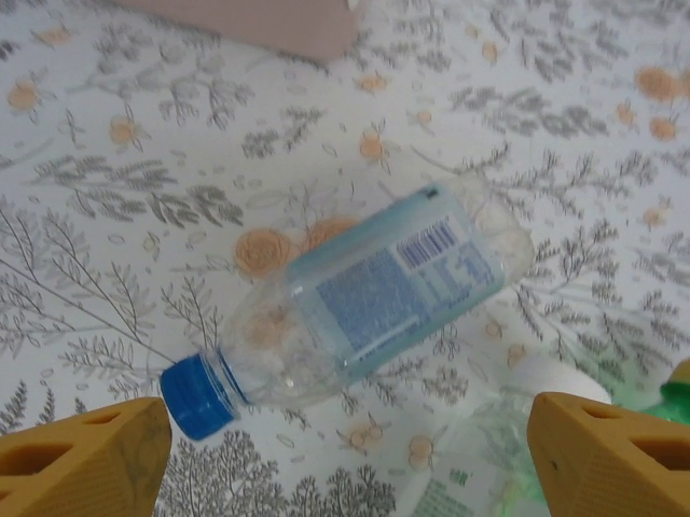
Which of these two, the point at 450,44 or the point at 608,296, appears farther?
the point at 450,44

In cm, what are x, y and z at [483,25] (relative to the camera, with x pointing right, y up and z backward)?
(9.9, 16.2, -29.1)

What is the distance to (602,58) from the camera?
0.295 m

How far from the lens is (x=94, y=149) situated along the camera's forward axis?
0.747 ft

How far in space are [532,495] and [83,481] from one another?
20.2cm

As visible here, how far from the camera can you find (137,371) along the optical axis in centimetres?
19.6

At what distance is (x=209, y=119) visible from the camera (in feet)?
0.795

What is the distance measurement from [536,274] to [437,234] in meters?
0.094

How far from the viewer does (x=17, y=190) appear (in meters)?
0.216

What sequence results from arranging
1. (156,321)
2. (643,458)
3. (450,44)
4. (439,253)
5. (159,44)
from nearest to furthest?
(643,458) < (439,253) < (156,321) < (159,44) < (450,44)

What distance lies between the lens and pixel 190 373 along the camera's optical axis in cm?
16.3

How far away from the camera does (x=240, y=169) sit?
0.769 feet

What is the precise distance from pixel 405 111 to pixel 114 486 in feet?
0.792

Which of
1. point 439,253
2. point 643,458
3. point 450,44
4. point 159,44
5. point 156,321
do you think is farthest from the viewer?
point 450,44

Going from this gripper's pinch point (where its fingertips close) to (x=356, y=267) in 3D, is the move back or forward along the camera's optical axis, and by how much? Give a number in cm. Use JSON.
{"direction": "forward", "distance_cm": 7.4}

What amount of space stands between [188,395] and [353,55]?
0.222 metres

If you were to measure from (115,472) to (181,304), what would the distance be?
0.456ft

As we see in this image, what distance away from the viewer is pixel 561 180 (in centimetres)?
25.8

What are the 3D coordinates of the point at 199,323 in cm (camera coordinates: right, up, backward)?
(-6.8, -3.2, -20.6)

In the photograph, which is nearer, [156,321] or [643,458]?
[643,458]

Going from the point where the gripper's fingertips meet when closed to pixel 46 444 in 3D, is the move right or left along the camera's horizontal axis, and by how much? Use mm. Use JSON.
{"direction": "left", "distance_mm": 52}

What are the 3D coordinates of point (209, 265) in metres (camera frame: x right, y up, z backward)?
(-0.066, -0.003, -0.215)

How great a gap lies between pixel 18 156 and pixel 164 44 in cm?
10.4

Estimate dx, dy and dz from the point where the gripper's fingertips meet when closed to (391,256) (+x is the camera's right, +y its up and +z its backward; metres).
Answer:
(0.019, 0.036, -0.077)

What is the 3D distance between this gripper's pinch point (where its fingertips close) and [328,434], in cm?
11.4

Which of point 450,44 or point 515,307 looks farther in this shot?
point 450,44

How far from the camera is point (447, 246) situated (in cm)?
17.5
